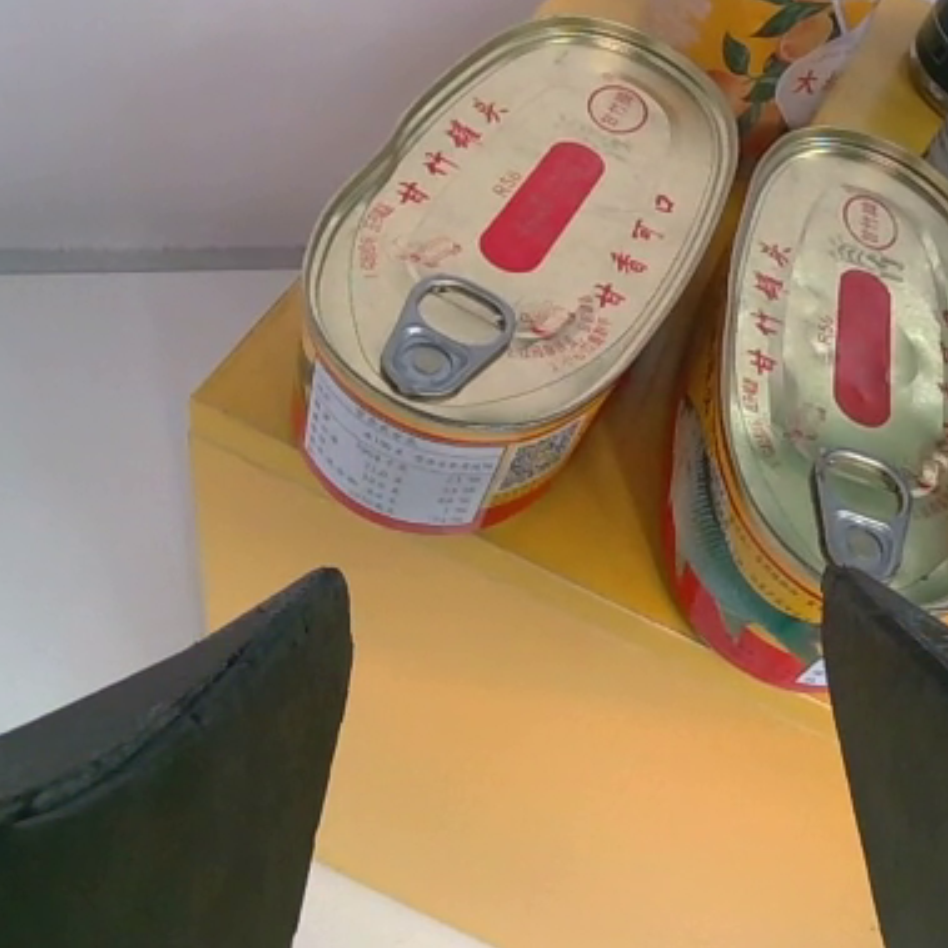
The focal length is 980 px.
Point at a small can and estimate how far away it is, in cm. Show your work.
Position in the image: (494, 271)
Endpoints: (362, 174), (630, 363)
Span in the image = √((630 - 362)² + (363 - 174)²) = 328 px
Physical span ≈ 6.8 cm
Depth = focal length · physical span / span in the image = 980 · 6.8 / 328 = 20.3 cm
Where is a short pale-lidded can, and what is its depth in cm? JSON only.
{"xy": [849, 411], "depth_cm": 20.8}
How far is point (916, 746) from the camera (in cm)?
10.7
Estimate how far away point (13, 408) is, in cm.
57.3
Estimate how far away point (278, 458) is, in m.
0.213
